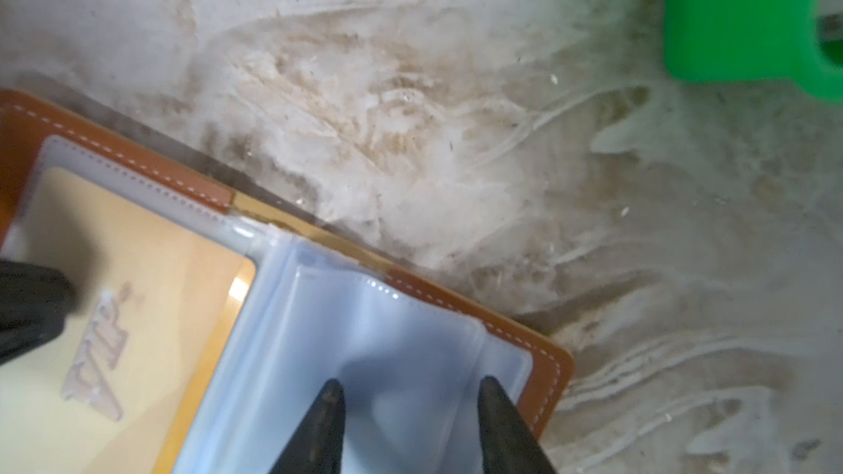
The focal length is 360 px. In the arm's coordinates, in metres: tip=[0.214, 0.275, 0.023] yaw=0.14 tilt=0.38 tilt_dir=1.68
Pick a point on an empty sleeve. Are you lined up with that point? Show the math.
Empty sleeve: pixel (408, 337)
Going straight down, the gripper lands at: (409, 398)
Error right in the image ≈ -0.001 m
Error up in the image ≈ 0.015 m
Image right, in the arm's axes = (cos(yaw), sin(yaw)) = (cos(0.14), sin(0.14)) = (0.990, 0.140)
Image up, in the arm's axes = (-sin(yaw), cos(yaw)) = (-0.140, 0.990)
Move = error right * image right + error up * image up = -0.001 * (0.990, 0.140) + 0.015 * (-0.140, 0.990) = (-0.003, 0.015) m
New position = tip + move = (0.214, 0.275) + (-0.003, 0.015) = (0.211, 0.290) m
Length of the move = sqrt((-0.003)^2 + 0.015^2) = 0.015 m
Lined up (within 0.02 m)? 0.015 < 0.02, so yes
